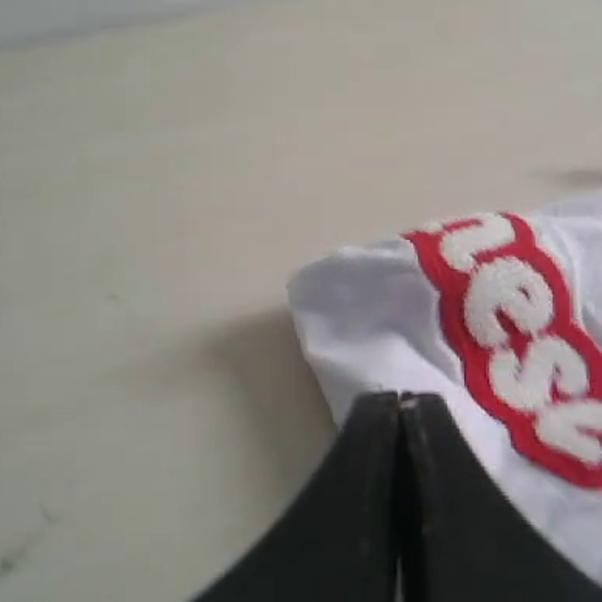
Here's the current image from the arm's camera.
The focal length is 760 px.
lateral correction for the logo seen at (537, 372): right
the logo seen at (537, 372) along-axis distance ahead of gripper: 8.3 inches
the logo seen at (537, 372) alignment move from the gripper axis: right by 2.5 inches and down by 4.2 inches
